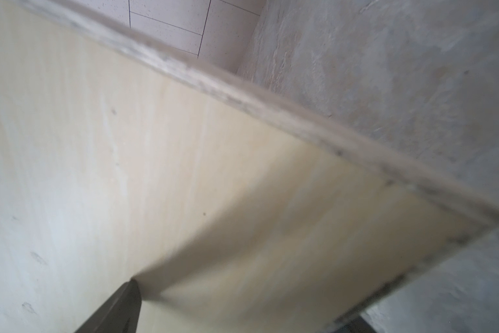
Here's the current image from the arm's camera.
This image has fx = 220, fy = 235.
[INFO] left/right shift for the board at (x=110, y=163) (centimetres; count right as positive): -3.4
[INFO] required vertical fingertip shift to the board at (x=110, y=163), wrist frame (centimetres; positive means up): 5.9
